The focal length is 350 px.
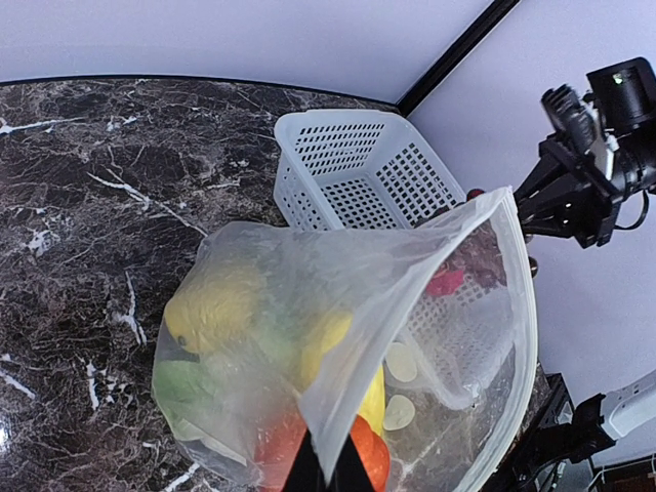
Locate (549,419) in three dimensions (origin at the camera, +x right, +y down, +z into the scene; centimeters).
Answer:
(43.3, 32.4, 50.7)

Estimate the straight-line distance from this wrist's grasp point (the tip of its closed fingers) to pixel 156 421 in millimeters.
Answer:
226

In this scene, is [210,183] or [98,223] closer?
[98,223]

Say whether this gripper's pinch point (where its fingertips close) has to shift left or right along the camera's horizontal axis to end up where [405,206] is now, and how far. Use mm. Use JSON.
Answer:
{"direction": "right", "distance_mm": 131}

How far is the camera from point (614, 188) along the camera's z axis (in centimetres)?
21.7

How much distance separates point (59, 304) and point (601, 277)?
0.83 meters

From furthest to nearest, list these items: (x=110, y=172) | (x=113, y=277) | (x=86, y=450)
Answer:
(x=110, y=172) → (x=113, y=277) → (x=86, y=450)

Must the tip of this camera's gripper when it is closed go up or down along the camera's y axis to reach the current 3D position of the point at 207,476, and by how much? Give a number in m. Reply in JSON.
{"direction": "down", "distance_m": 0.139}

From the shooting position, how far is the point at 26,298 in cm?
23.1

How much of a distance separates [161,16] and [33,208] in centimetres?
30.1

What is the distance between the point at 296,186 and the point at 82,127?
269 millimetres

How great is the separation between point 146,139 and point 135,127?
0.081 feet

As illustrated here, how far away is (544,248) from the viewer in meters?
0.62

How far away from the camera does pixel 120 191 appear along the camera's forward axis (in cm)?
32.8

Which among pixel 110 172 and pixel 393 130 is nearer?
pixel 110 172

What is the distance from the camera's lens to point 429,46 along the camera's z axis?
0.65 m

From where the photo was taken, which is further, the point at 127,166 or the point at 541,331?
the point at 541,331

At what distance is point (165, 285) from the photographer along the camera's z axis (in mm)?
310

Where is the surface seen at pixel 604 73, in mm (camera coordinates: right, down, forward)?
(265, -162, 224)

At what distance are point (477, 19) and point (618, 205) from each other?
24.23 inches

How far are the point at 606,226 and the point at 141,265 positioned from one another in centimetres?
42.4

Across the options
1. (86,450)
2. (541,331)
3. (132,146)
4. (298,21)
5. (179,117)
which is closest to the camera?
(86,450)

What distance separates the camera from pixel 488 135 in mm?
684

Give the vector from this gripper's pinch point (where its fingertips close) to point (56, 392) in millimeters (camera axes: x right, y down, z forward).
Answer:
(-215, 63, 121)

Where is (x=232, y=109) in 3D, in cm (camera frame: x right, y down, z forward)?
(-12.6, -20.0, 47.4)

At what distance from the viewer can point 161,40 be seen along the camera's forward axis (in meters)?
0.41

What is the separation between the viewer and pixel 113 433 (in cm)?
22.3
